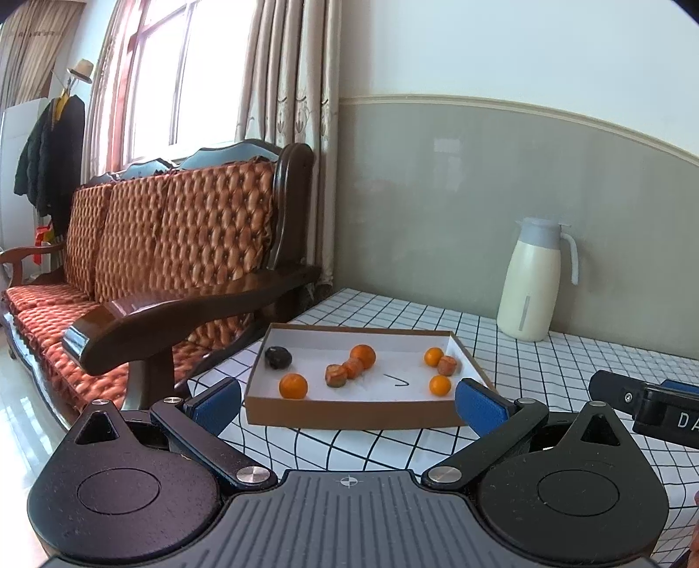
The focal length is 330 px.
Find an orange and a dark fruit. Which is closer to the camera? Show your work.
Orange: at (292, 385), depth ≈ 41.6 cm
Dark fruit: at (278, 358), depth ≈ 49.3 cm
Comparison: 41.6 < 49.3
Closer: orange
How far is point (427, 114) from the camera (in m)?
0.739
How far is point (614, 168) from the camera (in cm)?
56.7
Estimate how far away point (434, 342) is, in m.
0.579
